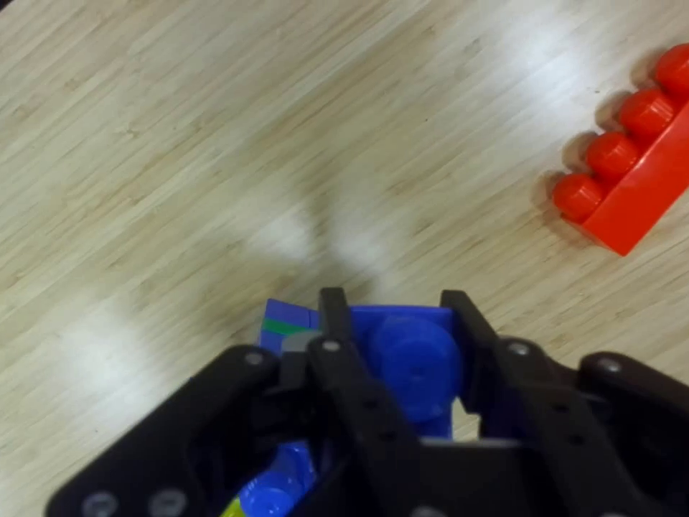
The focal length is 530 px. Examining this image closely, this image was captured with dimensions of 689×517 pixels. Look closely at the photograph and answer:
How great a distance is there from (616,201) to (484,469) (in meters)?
0.305

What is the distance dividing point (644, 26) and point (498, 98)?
9.9 centimetres

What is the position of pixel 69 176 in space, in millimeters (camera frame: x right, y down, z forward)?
(-187, -56, 345)

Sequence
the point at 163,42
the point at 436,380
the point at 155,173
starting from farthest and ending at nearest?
the point at 155,173
the point at 163,42
the point at 436,380

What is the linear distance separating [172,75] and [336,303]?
9.81 inches

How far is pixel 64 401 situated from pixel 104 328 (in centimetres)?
7.1

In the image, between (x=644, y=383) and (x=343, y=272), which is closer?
(x=644, y=383)

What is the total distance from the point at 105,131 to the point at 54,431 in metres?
0.240

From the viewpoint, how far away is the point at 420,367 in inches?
5.46

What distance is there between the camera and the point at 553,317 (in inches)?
15.91

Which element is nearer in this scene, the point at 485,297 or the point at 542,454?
the point at 542,454

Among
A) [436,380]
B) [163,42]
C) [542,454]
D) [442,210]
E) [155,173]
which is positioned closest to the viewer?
[542,454]

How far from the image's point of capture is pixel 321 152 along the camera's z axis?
35.7 centimetres

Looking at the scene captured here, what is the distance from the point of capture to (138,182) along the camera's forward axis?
0.351 meters

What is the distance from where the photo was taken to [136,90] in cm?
33.5

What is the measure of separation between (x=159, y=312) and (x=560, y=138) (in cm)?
30.6

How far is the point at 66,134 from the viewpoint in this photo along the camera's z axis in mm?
338

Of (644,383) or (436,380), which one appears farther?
(436,380)

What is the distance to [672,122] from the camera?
33.6 cm

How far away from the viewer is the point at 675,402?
111 millimetres

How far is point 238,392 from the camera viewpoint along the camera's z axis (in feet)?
0.343

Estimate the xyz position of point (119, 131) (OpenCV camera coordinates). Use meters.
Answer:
(-0.150, -0.084, 0.340)

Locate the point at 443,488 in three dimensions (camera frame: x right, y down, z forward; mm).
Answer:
(14, 33, 78)
